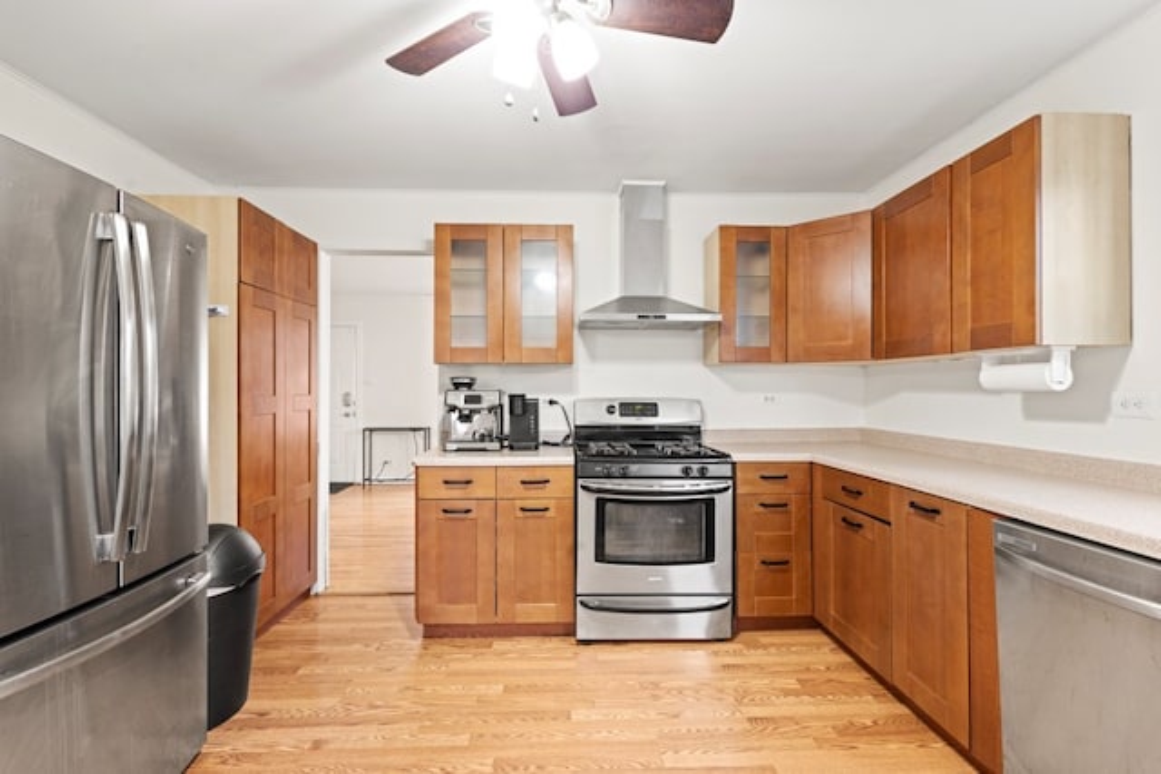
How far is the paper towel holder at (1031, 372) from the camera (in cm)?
216.6
